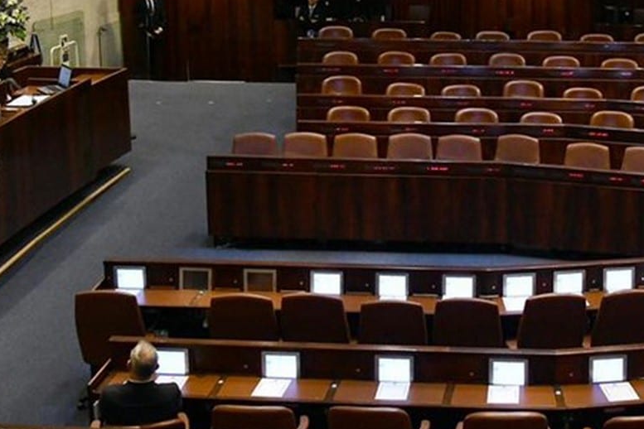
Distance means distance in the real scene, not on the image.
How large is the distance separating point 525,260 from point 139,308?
14.5ft

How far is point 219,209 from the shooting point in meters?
12.7

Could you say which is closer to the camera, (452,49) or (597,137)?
(597,137)

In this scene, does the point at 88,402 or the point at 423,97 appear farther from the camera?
the point at 423,97

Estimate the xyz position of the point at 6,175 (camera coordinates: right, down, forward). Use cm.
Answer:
(-281, -35, 1227)

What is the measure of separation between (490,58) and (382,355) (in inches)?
383

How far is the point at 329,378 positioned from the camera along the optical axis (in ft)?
26.9

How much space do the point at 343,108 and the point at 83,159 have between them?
2.74 metres

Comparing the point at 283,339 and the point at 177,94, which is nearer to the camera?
the point at 283,339

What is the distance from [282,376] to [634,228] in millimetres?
4915

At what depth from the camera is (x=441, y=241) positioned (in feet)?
41.7

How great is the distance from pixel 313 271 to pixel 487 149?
4689 mm

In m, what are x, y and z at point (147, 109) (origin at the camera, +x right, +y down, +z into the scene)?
(-2.32, -1.39, 18.36)

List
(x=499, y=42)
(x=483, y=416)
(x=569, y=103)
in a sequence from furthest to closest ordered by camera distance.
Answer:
(x=499, y=42) > (x=569, y=103) > (x=483, y=416)

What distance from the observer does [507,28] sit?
835 inches

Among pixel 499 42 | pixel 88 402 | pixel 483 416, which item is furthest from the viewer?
pixel 499 42

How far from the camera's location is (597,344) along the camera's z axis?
29.7 ft

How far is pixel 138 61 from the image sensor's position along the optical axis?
71.3 ft

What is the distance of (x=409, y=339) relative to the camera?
8.95 meters

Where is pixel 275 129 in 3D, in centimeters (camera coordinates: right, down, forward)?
(-58, -106, 1723)

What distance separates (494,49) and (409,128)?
404cm

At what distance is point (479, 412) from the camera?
25.1 feet

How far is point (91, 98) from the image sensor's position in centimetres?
1443
